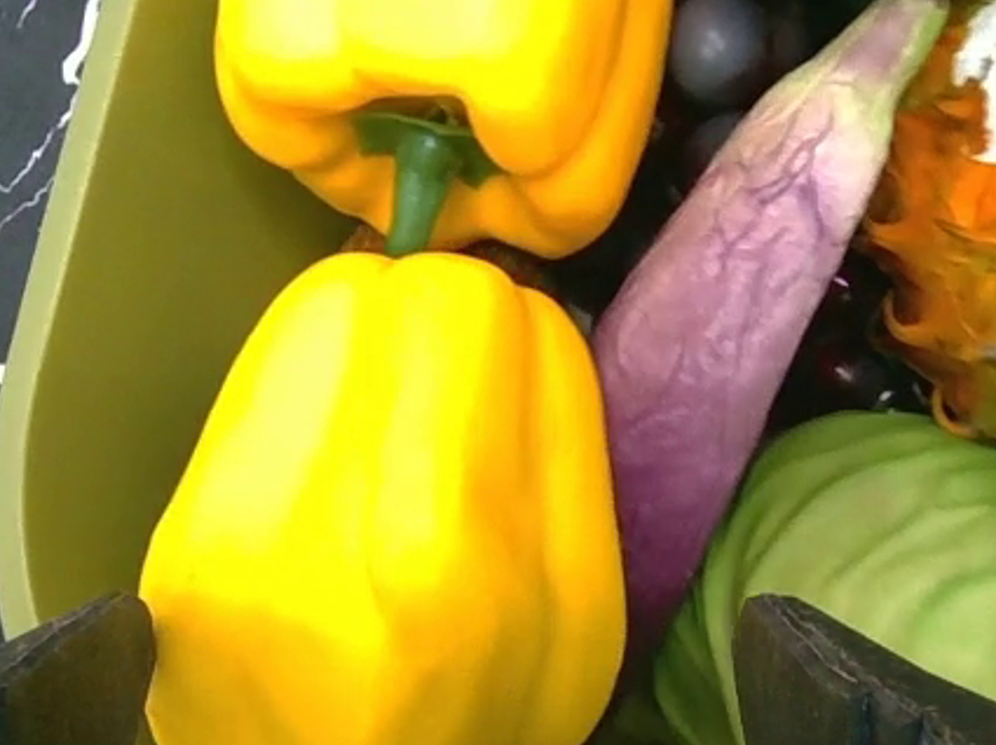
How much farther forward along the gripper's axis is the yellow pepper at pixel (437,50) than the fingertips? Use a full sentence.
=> Along where the gripper points, the separation between its tips and the yellow pepper at pixel (437,50) is 5.9 cm.
